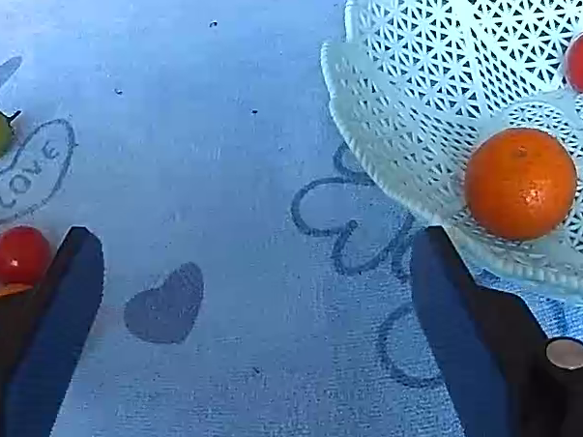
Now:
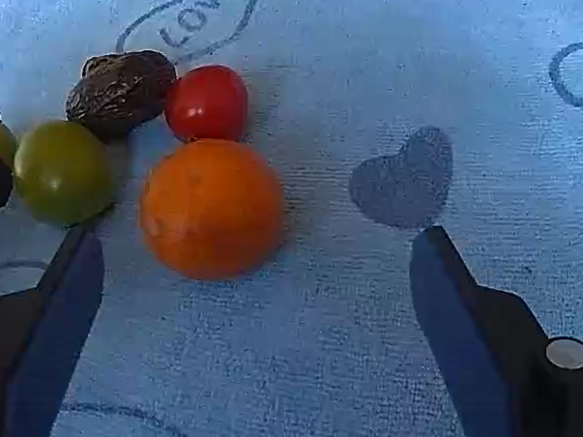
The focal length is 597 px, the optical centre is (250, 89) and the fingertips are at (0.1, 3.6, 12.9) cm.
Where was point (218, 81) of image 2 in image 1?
[27, 238]
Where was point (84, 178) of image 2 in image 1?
out of view
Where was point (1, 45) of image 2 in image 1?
out of view
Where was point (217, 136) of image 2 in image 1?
[25, 281]
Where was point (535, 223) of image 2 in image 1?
[264, 334]
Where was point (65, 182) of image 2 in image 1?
out of view
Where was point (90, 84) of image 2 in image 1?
out of view
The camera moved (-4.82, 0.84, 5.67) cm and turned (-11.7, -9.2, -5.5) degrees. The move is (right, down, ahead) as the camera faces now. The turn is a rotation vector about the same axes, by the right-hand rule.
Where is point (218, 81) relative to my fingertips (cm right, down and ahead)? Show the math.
In image 1: (27, 238)
Lens distortion: too large to triangulate
Estimated depth ≈ 19.1 cm
Right of the camera = (x − centre x) × depth / focal length = (218 − 250) × 19.1 / 597 = -1.0 cm
Down from the camera = (y − centre y) × depth / focal length = (81 − 89) × 19.1 / 597 = -0.3 cm
Offset = (right, down, depth) − fingertips = (-1.0, -0.3, 19.1) − (0.1, 3.6, 12.9) = (-1.1, -3.9, 6.2) cm
Between the fingers? no
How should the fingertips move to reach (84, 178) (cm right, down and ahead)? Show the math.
In image 1: out of view, so can't triangulate
Estimated depth ≈ 17.4 cm
Right of the camera ≈ -5.0 cm
Down from the camera ≈ 2.7 cm
Offset = (right, down, depth) − fingertips = (-5.0, 2.7, 17.4) − (0.1, 3.6, 12.9) = (-5.1, -0.9, 4.5) cm
Between the fingers? no
